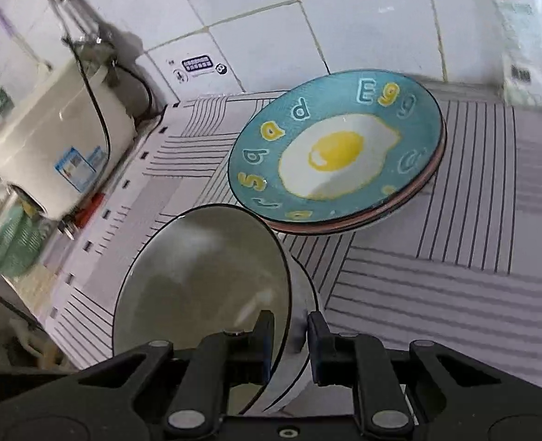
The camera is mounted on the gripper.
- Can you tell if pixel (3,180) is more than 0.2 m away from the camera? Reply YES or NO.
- YES
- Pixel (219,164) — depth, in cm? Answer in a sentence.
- The z-distance from the camera to pixel (219,164) is 42.0 cm.
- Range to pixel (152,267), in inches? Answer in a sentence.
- Along the camera's viewing axis, pixel (152,267) is 7.4 in out.
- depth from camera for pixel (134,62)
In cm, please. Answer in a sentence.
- In camera coordinates, pixel (134,62) has a depth of 54.5 cm.
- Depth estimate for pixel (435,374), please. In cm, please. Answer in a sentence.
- The distance between the lens and pixel (435,374) is 6.7 cm.
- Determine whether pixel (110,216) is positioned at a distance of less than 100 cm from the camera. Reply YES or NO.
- YES
